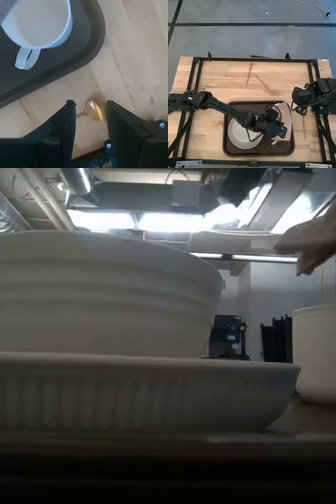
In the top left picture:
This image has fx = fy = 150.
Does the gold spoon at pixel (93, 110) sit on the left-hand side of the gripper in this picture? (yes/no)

No.

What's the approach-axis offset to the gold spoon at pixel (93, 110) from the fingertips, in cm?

~16.4 cm.

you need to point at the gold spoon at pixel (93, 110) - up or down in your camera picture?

Down.

